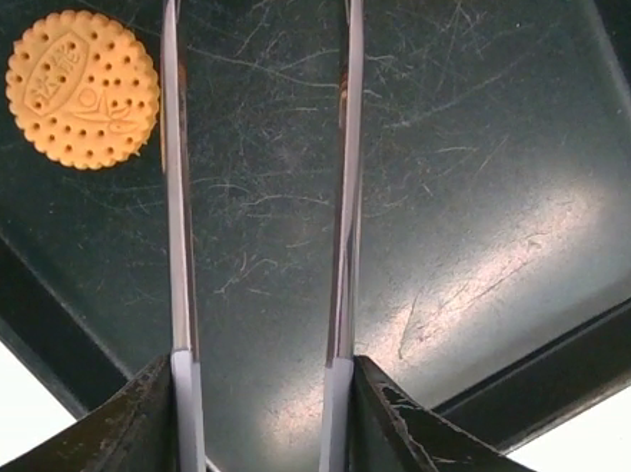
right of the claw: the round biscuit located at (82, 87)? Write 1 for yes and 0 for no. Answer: 0
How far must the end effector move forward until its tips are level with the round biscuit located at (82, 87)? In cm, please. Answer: 9.1 cm
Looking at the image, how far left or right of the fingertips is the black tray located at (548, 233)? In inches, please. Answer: right by 4.2 in
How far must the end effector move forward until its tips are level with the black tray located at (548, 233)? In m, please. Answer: 0.083 m
